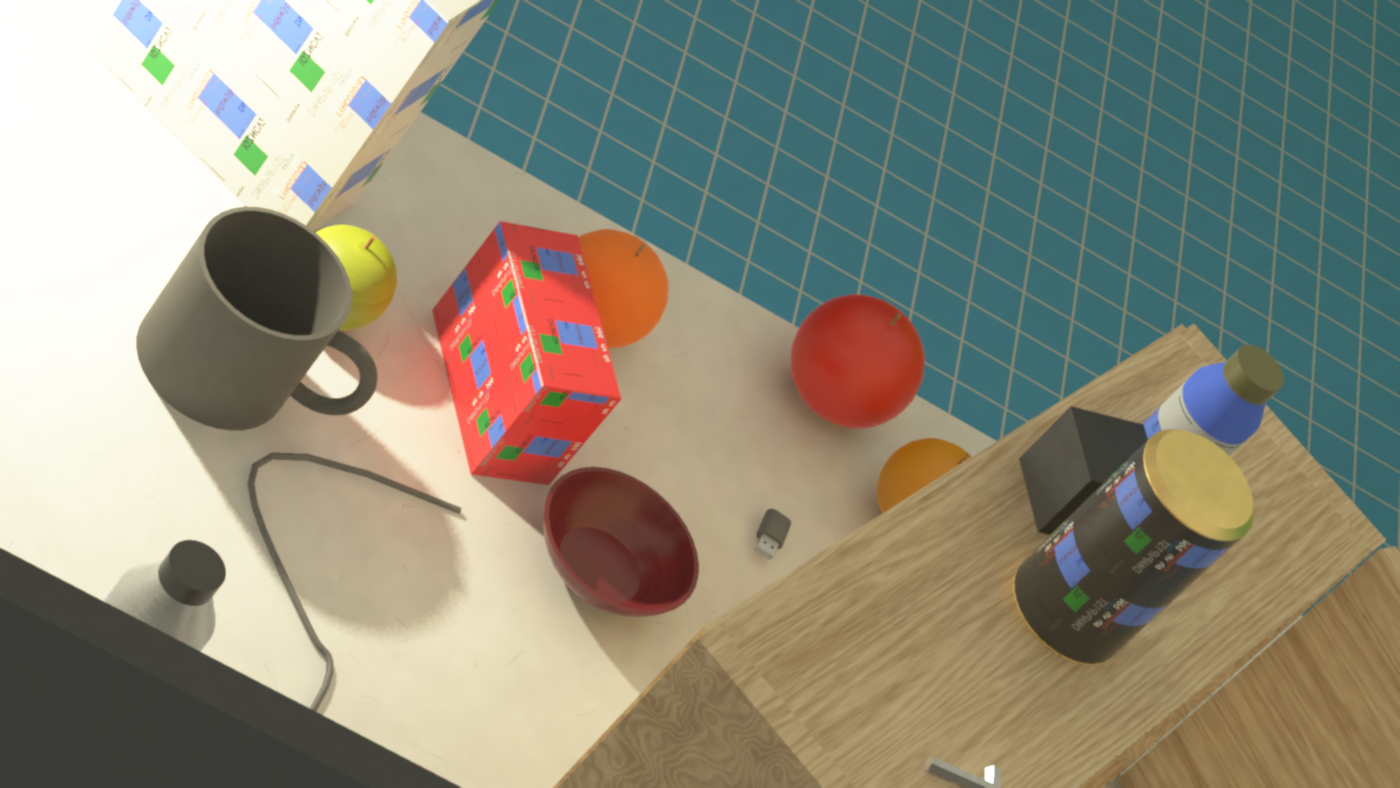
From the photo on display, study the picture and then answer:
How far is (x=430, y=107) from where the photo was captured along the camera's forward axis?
314.5 centimetres

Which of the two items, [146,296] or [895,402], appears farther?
[895,402]

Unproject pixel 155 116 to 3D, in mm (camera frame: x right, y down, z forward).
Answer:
(-319, -162, 2030)

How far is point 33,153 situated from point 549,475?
1.135 feet

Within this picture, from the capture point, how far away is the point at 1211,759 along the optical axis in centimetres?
205.9

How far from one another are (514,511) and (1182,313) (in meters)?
1.696

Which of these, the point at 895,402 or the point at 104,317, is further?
the point at 895,402

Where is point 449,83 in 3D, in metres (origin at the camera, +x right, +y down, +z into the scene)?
(-0.230, -0.285, 3.179)

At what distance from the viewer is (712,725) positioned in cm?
163.7

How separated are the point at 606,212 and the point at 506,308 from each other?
1.213 meters

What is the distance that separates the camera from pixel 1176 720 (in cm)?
206.5

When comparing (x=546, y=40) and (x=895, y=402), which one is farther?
(x=546, y=40)

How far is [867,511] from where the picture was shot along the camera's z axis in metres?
2.150

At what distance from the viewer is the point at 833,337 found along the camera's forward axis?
7.001ft

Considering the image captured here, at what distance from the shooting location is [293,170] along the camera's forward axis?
199.5cm

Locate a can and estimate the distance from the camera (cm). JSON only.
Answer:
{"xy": [1133, 546], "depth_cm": 169.3}

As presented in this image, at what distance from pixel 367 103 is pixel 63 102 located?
18.8cm

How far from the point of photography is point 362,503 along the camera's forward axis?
1931mm
